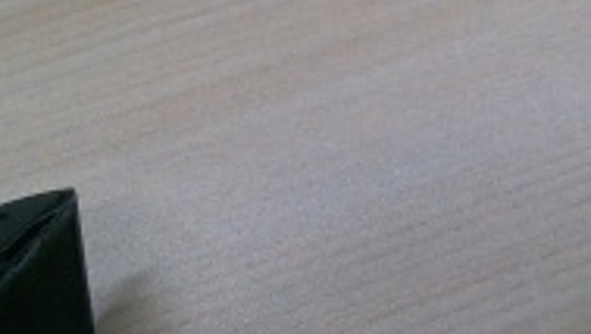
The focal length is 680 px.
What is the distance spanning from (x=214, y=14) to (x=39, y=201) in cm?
5.6

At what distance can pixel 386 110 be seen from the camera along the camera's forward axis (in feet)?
0.382

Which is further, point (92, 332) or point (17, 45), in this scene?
point (17, 45)

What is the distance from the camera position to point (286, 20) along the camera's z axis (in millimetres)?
127

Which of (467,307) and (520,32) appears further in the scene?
(520,32)

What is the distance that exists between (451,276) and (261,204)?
32mm

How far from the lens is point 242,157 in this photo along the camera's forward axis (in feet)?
0.377

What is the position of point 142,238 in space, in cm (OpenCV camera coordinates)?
(-2.4, 1.2, 11.0)

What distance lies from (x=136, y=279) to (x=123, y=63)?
0.041 m

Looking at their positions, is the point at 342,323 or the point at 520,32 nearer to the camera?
the point at 342,323

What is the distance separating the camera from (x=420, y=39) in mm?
123

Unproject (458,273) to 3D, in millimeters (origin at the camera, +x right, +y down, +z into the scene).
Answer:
(25, 16, 102)

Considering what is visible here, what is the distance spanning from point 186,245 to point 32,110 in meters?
0.039

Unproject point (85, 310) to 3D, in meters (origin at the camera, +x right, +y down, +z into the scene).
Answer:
(-0.028, 0.020, 0.095)

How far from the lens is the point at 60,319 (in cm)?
8.3

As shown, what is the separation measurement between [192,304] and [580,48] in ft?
0.263

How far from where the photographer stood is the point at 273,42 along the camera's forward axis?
4.92 inches

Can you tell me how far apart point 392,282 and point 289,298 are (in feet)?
0.052

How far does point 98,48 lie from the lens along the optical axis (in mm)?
128

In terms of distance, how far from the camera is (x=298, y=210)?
11.0 cm

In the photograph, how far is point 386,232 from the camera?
0.107 m
